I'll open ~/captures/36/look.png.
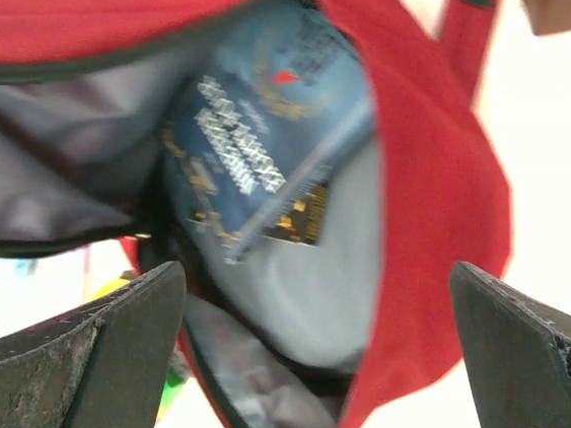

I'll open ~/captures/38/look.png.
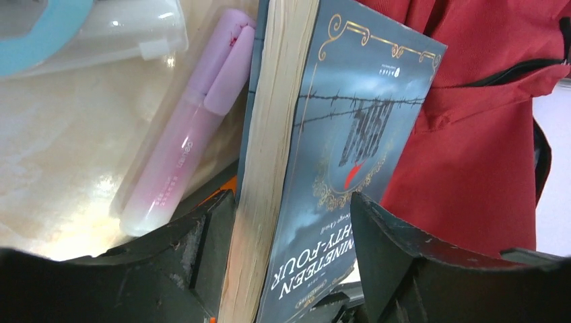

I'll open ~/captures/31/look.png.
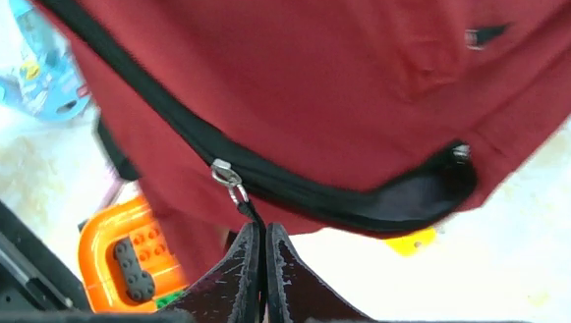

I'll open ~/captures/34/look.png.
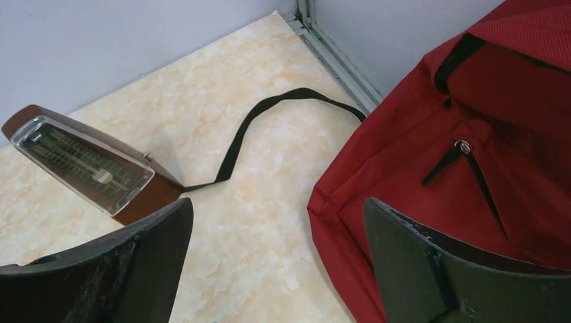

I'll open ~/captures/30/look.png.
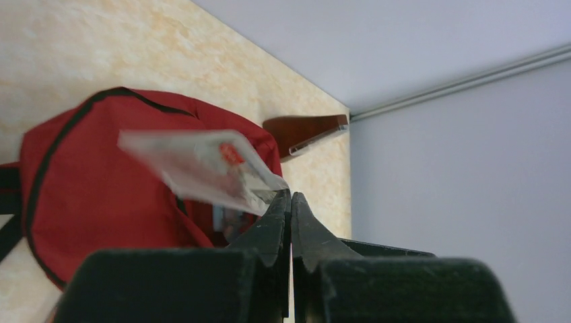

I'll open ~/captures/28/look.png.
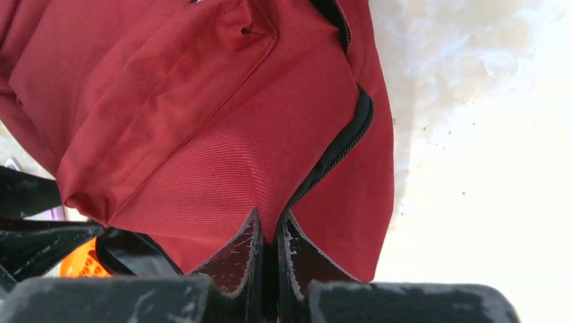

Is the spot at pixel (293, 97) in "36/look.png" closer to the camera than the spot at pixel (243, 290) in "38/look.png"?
No.
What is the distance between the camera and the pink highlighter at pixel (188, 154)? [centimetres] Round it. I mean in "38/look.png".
14cm.
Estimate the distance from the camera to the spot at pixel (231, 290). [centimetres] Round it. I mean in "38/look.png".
15cm.
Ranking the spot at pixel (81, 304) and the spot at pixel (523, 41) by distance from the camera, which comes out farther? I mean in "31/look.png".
The spot at pixel (81, 304).
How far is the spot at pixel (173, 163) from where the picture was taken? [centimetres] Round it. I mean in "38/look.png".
14cm.
